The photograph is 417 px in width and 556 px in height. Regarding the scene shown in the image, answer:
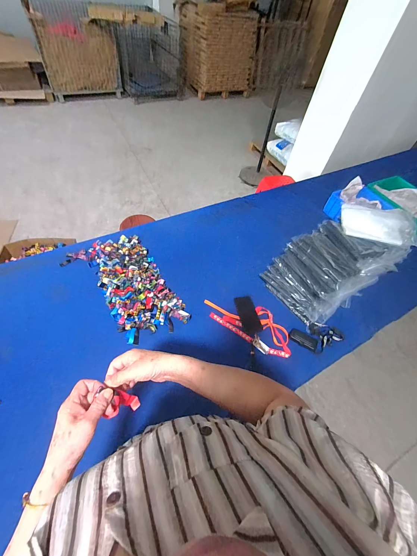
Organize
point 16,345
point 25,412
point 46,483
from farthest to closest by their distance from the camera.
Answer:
point 16,345
point 25,412
point 46,483

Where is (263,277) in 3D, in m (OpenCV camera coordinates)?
(0.252, -0.003, 1.097)

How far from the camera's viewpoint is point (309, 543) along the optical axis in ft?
0.569

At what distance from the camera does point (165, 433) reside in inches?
11.36

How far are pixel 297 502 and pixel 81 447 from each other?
33.2 cm

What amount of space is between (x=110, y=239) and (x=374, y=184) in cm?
162.1

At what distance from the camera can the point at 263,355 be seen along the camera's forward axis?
91.0cm

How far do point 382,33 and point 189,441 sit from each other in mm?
2596

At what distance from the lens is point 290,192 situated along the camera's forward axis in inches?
67.69

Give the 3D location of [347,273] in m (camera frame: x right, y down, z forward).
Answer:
(0.540, -0.017, 0.932)

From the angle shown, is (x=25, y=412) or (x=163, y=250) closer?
(x=25, y=412)

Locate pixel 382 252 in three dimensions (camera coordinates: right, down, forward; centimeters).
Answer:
(78.8, -11.7, 108.6)

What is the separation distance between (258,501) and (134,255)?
3.309ft

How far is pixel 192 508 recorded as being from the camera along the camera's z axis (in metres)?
0.206

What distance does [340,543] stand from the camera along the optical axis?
0.560 feet

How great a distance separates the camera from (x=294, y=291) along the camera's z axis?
100.5 cm

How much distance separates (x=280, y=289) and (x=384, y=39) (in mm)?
1982

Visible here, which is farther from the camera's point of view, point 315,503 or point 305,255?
point 305,255

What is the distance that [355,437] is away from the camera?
1504 millimetres

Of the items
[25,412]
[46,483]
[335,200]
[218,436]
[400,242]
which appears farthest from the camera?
[335,200]

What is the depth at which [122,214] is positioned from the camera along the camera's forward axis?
2392mm

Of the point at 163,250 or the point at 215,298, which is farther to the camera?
the point at 163,250

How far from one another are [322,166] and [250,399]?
256.8 centimetres
